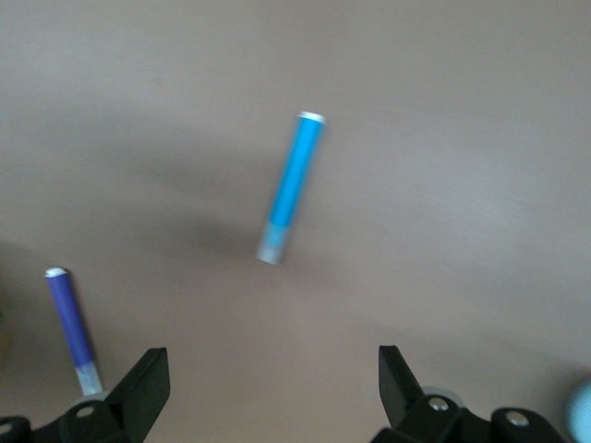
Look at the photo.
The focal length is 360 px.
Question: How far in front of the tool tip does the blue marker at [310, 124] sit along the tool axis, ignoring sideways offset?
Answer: 143 mm

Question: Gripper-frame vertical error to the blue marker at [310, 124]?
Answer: 125 mm up

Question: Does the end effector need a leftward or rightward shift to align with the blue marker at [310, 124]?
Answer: right

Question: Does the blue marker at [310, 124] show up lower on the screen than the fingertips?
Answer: no

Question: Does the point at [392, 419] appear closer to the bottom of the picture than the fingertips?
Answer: yes

